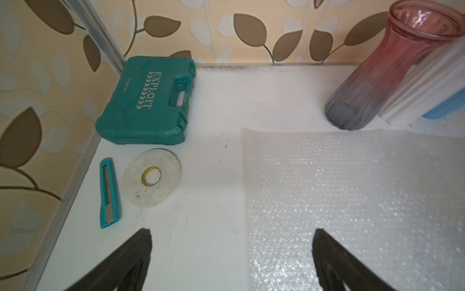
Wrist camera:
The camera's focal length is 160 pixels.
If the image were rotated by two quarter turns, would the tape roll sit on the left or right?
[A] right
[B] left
A

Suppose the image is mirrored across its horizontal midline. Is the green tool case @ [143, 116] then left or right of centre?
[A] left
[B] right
A

